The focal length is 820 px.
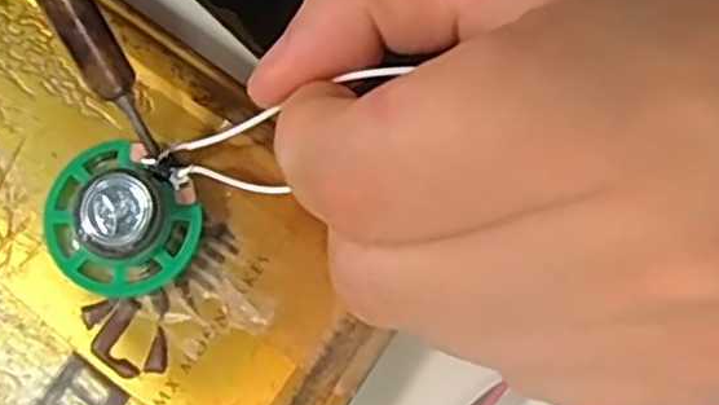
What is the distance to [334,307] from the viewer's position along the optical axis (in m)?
0.15

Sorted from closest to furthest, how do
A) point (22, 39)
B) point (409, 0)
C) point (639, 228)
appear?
point (639, 228) < point (409, 0) < point (22, 39)

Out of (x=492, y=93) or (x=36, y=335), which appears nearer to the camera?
(x=492, y=93)

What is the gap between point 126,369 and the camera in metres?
0.14

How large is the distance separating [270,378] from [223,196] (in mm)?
33

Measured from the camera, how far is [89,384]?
13.9cm

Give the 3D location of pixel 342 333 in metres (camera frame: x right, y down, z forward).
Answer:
(-0.003, 0.023, 0.146)

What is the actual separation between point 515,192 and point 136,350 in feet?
0.25

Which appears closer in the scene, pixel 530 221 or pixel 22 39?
pixel 530 221

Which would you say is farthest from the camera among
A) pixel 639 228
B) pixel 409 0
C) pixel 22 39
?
pixel 22 39

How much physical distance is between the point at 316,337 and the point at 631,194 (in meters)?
0.07

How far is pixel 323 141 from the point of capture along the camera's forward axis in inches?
4.19

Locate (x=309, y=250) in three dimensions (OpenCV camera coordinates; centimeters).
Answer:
(-0.9, 0.8, 14.9)

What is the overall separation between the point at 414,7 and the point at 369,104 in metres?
0.04

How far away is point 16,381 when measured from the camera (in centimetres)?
13.8

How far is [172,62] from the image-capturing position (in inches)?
6.06

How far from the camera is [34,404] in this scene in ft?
0.45

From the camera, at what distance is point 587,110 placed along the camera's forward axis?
9.2 centimetres

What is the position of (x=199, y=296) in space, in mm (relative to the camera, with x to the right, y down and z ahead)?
(-28, 17, 145)

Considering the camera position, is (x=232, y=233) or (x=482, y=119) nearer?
(x=482, y=119)

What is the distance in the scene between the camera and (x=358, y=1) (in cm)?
13.0
